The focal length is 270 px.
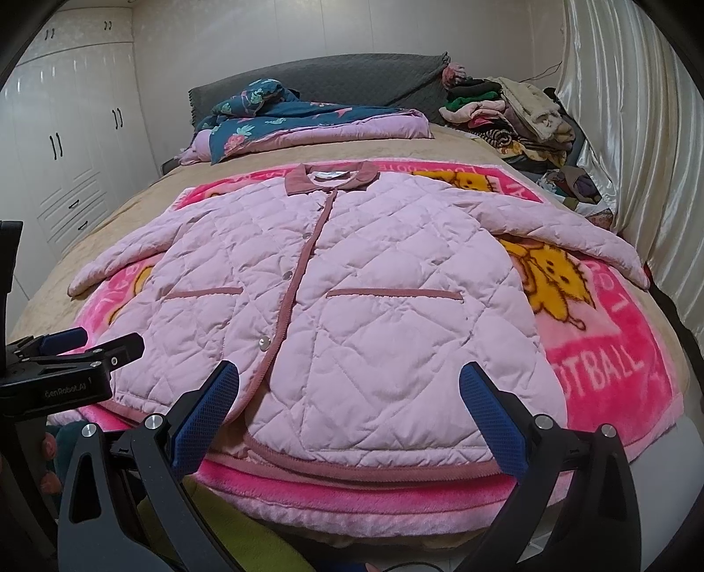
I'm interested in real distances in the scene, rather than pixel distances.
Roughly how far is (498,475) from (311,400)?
0.18m

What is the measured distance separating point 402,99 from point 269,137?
1.16 m

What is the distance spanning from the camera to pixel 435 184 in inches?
20.98

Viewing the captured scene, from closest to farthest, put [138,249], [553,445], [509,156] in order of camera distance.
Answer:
[553,445] → [138,249] → [509,156]

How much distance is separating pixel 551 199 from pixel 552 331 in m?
0.62

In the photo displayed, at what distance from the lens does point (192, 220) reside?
1.579 feet

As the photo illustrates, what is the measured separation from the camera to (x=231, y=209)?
1.670 feet

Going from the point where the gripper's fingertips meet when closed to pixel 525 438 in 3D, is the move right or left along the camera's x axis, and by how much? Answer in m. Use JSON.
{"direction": "right", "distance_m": 0.051}

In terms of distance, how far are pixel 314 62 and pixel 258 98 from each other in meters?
0.81

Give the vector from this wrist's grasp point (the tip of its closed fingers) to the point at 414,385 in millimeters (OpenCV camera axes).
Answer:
(48, 38, 66)

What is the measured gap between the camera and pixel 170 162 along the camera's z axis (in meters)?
1.84

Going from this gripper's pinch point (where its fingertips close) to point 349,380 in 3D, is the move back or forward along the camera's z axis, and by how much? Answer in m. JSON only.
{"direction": "forward", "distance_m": 0.074}

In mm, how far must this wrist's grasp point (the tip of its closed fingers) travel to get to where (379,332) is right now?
110

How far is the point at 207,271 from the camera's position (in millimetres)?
347

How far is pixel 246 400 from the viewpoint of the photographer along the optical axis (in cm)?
19.9

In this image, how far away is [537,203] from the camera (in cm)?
44.3

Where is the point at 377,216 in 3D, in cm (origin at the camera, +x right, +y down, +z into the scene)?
(4.5, -11.8, 42.8)

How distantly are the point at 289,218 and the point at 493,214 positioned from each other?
34.9 cm

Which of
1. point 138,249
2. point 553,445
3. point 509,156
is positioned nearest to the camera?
point 553,445

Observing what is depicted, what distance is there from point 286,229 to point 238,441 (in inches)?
12.63

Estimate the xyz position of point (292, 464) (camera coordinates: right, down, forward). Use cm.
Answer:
(-4.4, 13.5, 17.2)

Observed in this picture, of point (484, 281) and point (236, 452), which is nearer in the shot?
point (236, 452)

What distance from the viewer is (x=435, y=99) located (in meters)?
1.65

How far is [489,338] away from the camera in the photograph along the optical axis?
22.7 cm

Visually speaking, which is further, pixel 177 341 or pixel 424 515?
pixel 177 341

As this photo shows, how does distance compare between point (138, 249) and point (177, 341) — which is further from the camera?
point (138, 249)

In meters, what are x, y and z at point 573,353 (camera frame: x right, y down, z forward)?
(0.258, 0.075, 0.225)
